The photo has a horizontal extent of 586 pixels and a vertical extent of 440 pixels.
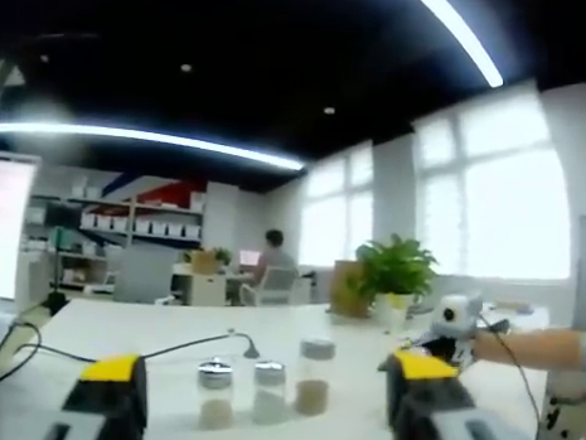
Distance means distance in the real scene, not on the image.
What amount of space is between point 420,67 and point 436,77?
243 millimetres

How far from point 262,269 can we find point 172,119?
2341mm

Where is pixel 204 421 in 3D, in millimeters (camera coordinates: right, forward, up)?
(-115, 265, -272)

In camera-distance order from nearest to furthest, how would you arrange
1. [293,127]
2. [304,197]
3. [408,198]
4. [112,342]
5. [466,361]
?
[466,361]
[112,342]
[408,198]
[293,127]
[304,197]

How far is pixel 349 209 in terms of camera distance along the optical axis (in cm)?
368.0

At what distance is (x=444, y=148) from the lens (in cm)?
244.2

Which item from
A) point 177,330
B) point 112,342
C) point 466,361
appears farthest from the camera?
point 177,330

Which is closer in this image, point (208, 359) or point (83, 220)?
point (208, 359)

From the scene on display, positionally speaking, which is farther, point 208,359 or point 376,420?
point 208,359

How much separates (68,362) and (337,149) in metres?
4.061

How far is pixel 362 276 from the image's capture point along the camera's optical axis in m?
1.072

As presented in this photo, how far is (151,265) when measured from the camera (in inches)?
66.64

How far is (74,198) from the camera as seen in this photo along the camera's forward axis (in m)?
3.692

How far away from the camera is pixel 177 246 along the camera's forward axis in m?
4.684

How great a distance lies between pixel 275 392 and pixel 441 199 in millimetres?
2687

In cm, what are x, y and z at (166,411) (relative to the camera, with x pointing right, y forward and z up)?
(-17.8, 27.4, -27.6)

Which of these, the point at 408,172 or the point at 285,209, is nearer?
the point at 408,172

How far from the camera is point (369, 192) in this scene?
11.100 ft

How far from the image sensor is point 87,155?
12.892ft

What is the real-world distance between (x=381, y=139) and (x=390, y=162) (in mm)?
364

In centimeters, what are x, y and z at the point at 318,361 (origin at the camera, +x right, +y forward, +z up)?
(4.0, 34.2, -20.3)

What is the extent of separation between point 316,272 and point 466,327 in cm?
363.4

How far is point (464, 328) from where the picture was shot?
327mm
